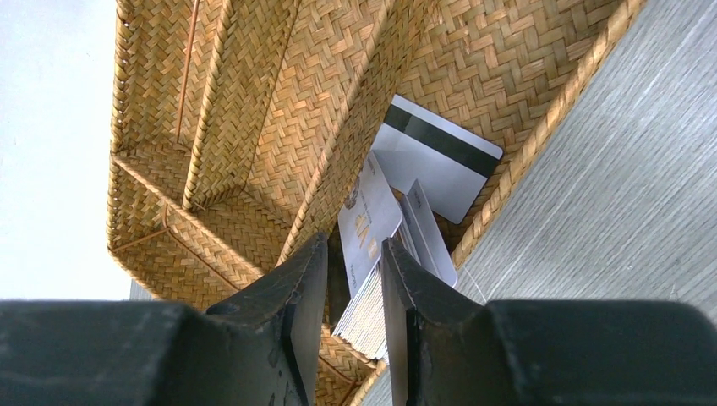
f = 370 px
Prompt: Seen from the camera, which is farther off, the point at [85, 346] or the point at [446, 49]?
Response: point at [446, 49]

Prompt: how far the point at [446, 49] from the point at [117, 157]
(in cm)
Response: 24.8

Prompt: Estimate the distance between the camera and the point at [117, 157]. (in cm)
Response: 27.5

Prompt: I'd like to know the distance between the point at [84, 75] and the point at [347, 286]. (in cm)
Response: 29.9

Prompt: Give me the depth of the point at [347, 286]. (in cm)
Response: 22.0

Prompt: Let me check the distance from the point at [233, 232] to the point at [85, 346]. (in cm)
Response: 24.0

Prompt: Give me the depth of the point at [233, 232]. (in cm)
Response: 26.3

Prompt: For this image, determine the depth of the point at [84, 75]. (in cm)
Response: 31.5

